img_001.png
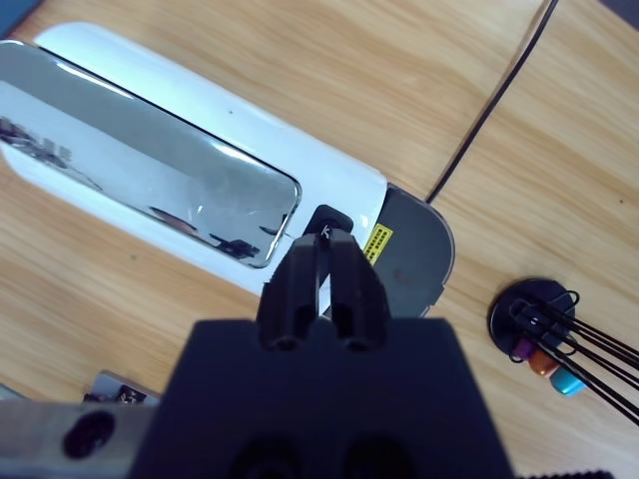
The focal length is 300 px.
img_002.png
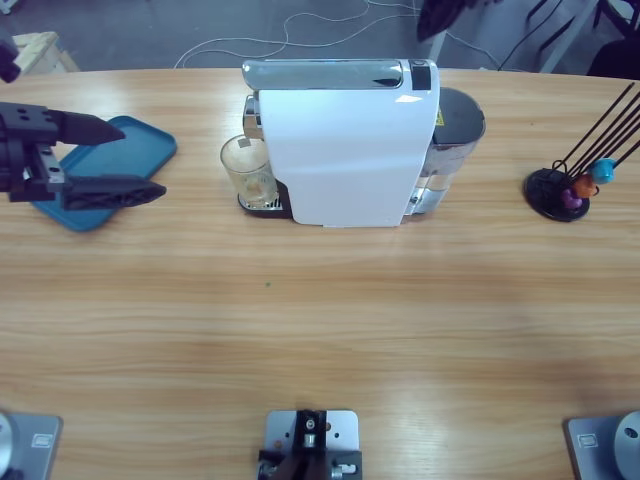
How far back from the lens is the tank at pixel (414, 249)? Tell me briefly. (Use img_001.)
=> Maybe 200mm.
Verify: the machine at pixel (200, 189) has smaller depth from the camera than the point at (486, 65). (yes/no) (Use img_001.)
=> yes
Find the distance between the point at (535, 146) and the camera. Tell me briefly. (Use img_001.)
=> Close to 346mm.
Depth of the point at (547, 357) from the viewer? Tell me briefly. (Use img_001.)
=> Approximately 319mm.
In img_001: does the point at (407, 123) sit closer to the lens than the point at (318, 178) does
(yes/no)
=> no
